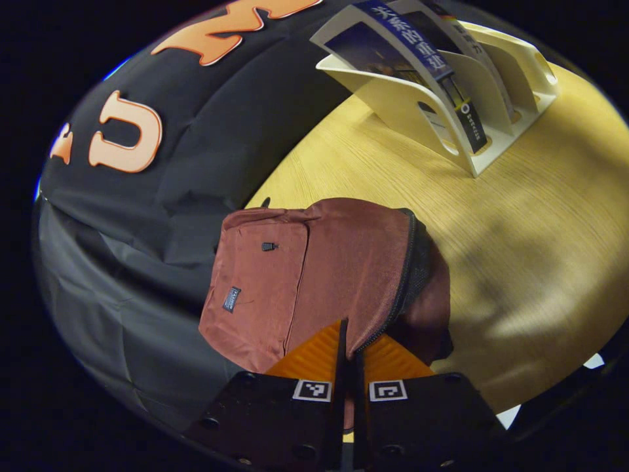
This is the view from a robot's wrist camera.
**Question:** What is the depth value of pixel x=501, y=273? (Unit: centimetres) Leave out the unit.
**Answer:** 13.7

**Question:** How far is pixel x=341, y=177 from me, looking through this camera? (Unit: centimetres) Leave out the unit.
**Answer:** 37.1

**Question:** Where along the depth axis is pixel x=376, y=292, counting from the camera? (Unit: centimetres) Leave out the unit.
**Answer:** 13.2

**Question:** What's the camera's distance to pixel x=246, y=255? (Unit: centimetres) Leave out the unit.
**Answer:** 34.9

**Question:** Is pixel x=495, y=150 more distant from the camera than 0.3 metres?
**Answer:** No.

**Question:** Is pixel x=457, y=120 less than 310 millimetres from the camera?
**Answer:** Yes.

